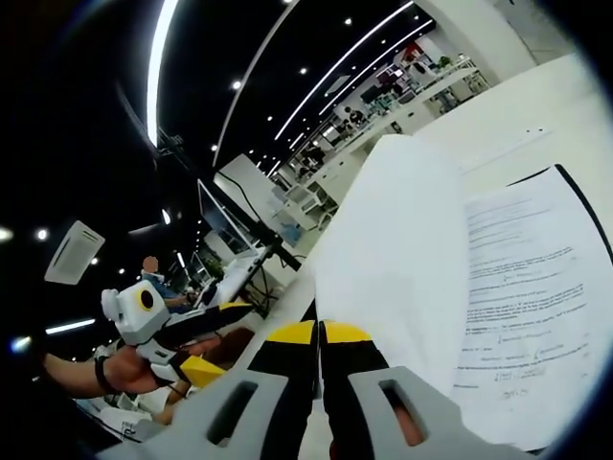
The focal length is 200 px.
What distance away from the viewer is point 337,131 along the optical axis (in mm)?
5188

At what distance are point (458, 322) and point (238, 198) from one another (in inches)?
190.54

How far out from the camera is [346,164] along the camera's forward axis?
2.51 metres

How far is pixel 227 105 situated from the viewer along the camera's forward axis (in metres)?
2.95

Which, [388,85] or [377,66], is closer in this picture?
[388,85]

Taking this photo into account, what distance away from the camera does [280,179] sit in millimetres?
5275

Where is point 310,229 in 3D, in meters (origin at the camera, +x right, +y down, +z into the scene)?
(-0.054, -0.097, 3.791)

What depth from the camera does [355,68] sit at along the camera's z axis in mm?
4470

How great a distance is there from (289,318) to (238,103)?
372.7 cm

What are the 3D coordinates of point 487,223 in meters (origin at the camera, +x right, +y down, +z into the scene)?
(0.214, -0.013, 0.182)

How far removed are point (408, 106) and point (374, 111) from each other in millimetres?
3127

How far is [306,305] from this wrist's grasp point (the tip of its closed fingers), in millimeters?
302

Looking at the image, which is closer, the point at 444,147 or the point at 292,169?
the point at 444,147

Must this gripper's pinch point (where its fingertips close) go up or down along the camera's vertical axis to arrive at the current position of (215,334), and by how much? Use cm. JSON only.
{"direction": "down", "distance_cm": 8.0}

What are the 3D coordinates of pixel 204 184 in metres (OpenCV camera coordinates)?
(-0.274, -0.126, 0.445)

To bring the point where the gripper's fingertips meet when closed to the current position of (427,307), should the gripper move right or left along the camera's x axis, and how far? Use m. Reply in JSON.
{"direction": "right", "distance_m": 0.119}

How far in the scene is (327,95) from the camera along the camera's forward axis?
195.00 inches

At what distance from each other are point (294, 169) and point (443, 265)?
543.5cm

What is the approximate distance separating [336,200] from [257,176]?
2674mm

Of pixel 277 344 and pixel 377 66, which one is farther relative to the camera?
pixel 377 66

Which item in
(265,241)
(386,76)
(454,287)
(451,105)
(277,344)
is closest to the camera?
(277,344)

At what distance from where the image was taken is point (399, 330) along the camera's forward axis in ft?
0.62

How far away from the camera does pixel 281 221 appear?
14.868ft

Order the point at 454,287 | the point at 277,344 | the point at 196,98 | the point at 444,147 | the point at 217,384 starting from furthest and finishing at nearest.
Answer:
the point at 196,98 > the point at 444,147 > the point at 454,287 > the point at 277,344 > the point at 217,384

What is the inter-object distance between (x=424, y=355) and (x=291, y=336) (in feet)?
0.47

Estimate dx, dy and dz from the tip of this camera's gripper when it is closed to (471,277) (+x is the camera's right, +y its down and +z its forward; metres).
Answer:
(0.160, -0.017, 0.035)

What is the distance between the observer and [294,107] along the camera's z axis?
4.66m
